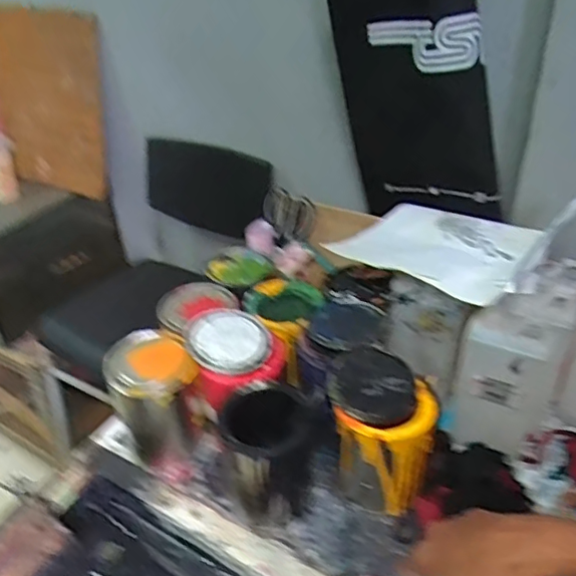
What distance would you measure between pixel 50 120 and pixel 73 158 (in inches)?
3.61

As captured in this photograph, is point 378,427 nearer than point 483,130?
Yes

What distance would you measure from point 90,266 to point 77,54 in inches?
19.67

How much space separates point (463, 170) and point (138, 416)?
626 mm

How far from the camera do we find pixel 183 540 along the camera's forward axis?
635mm

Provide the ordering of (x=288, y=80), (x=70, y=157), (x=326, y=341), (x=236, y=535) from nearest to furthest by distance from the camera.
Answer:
(x=236, y=535), (x=326, y=341), (x=288, y=80), (x=70, y=157)

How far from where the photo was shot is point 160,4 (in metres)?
1.290

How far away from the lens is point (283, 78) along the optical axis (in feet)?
3.957

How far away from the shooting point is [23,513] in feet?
2.076

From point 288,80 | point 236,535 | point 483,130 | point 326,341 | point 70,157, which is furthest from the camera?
point 70,157

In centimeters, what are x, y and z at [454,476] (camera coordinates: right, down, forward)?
(19.3, 21.8, 67.5)

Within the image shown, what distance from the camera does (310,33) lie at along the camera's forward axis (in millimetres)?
1067

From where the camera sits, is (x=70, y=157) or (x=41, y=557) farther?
(x=70, y=157)

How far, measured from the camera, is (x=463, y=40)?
2.450 ft

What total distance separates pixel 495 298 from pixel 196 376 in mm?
363

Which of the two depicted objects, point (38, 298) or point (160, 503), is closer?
point (160, 503)

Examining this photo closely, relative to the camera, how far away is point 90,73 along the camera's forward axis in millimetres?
1219

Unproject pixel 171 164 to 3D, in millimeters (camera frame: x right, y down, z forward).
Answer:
(-240, -254, 1194)

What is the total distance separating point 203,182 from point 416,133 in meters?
0.452

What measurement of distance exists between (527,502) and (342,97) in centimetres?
61.3

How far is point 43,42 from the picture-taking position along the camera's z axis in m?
1.201

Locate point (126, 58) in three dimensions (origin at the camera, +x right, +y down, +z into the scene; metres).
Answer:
(-0.397, -0.565, 1.433)

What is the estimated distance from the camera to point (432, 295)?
69.2 cm
